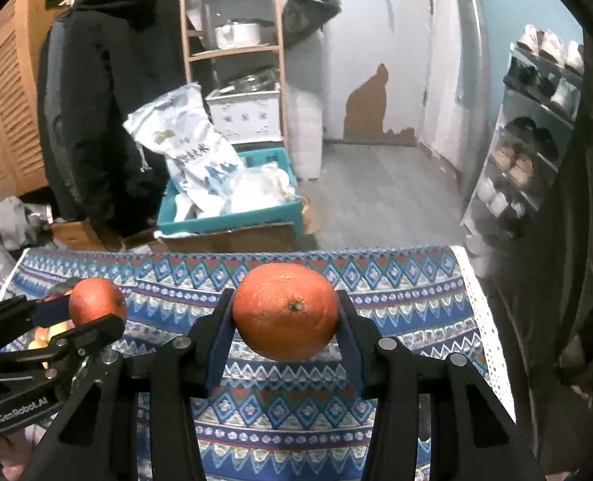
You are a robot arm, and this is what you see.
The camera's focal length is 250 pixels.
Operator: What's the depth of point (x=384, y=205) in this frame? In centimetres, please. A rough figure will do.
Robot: 113 centimetres
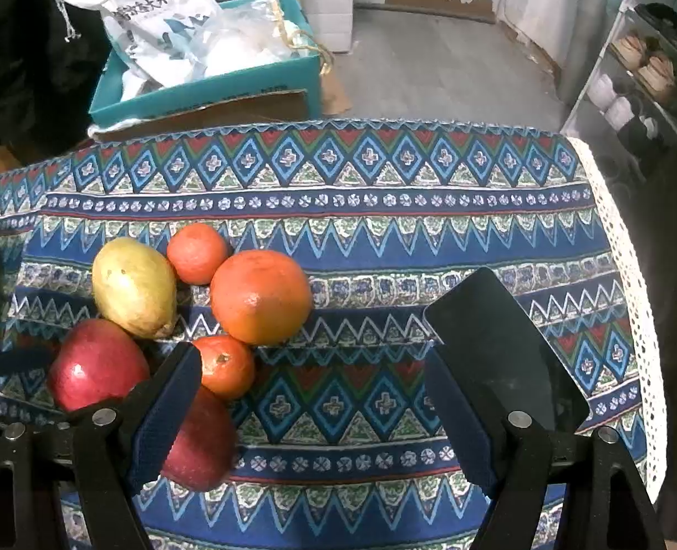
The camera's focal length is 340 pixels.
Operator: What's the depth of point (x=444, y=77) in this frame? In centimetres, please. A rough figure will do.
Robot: 97 centimetres
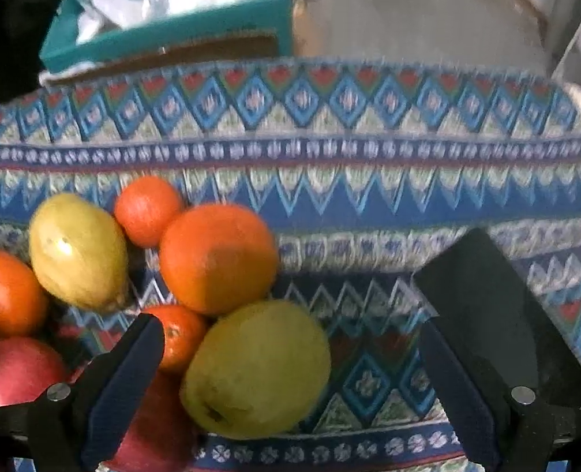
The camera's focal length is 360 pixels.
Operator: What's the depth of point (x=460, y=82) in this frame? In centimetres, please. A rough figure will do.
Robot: 26 centimetres
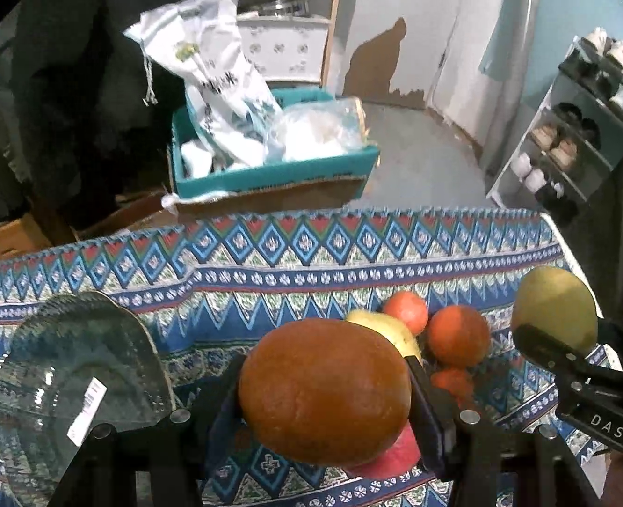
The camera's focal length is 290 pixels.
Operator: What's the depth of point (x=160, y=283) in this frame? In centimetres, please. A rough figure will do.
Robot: 27 centimetres
